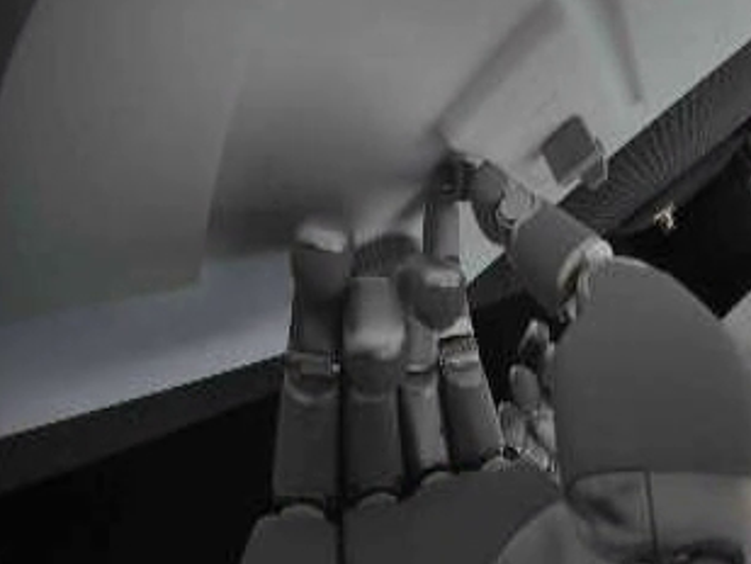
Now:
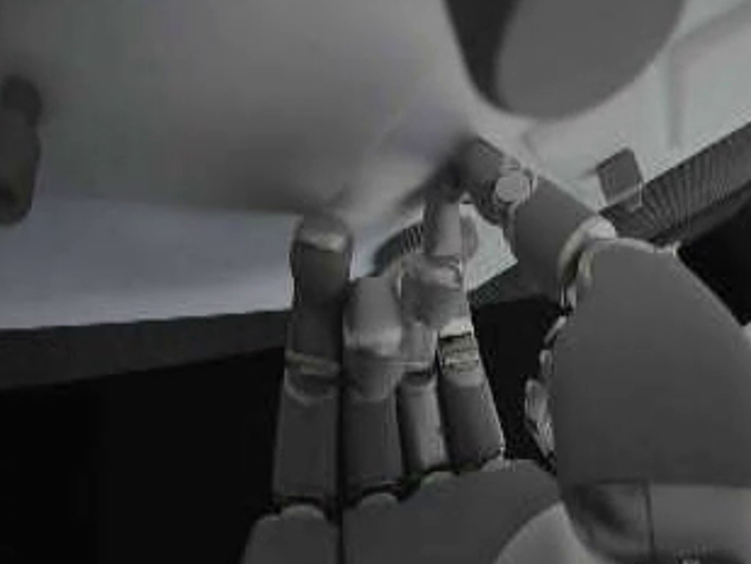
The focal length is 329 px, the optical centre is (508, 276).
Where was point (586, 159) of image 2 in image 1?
[527, 138]
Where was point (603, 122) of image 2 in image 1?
[530, 89]
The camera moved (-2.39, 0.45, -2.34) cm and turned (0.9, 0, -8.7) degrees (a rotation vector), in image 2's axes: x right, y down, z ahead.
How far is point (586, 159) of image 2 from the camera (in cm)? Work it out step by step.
Match in image 1: (527, 138)
Lens distortion: too large to triangulate
Depth by eye ≈ 14.7 cm
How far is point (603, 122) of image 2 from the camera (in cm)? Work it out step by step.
Match in image 1: (530, 89)
Lens distortion: too large to triangulate
Depth by eye ≈ 12.2 cm
